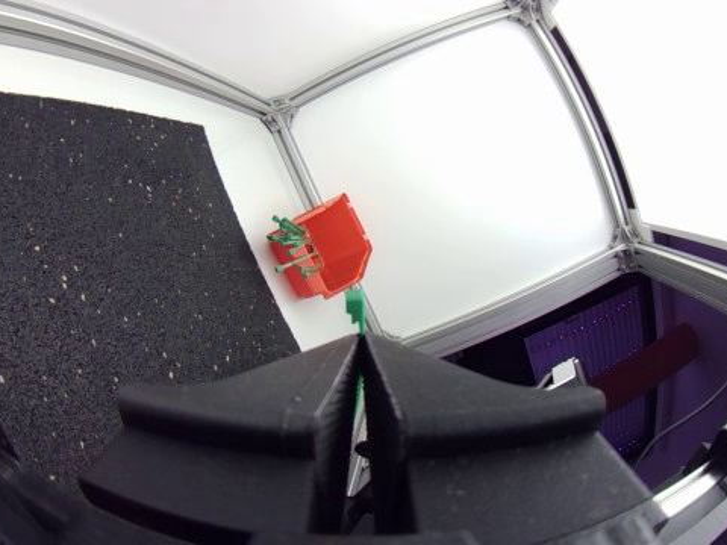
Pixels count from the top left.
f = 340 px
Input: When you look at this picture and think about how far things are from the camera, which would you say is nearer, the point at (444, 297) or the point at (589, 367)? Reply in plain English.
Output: The point at (444, 297), it seems.
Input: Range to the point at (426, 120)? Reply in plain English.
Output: The depth is 77.2 centimetres.
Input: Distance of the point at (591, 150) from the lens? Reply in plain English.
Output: Around 70.8 centimetres.
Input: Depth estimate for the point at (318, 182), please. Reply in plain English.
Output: It's roughly 85.8 centimetres from the lens.
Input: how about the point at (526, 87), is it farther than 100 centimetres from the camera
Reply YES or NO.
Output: NO.
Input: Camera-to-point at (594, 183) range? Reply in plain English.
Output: Approximately 73.3 centimetres.
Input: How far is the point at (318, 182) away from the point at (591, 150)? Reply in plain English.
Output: Somewhere around 73.0 centimetres.
